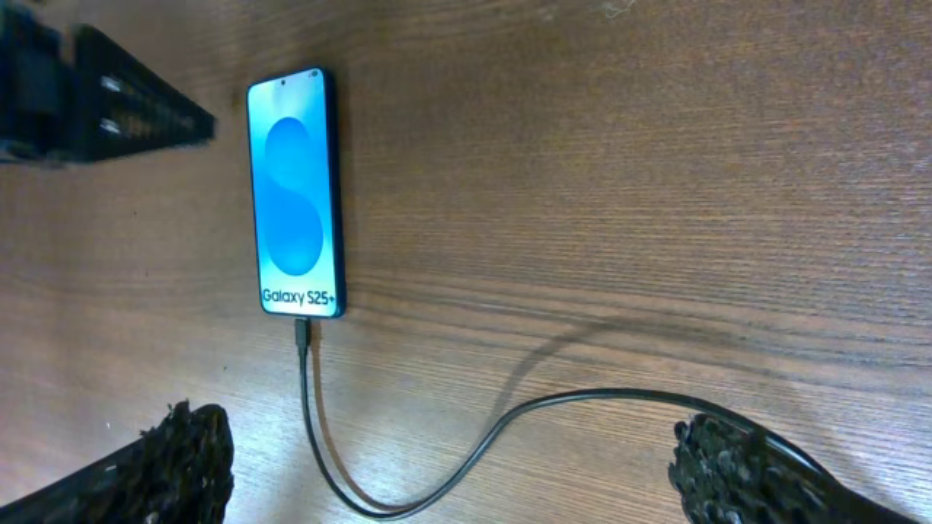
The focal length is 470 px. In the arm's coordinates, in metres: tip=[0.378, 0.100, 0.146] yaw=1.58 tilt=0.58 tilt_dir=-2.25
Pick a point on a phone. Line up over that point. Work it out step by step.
Phone: at (289, 101)
Spot straight below the gripper: (604, 312)
Gap right in the picture ≈ -0.199 m
Gap up in the picture ≈ 0.121 m
Picture right, in the arm's axes = (cos(yaw), sin(yaw)) = (cos(1.58), sin(1.58)) = (-0.009, 1.000)
Picture up, in the arm's axes = (-sin(yaw), cos(yaw)) = (-1.000, -0.009)
Move = gap right · picture right + gap up · picture up = -0.199 · (-0.009, 1.000) + 0.121 · (-1.000, -0.009) = (-0.119, -0.200) m
Target = tip + move = (0.378, 0.100) + (-0.119, -0.200) = (0.259, -0.100) m
Distance to move = √((-0.119)² + (-0.200)²) = 0.233 m
Lined up before moving (within 0.02 m)? 0.233 ≥ 0.02, so no
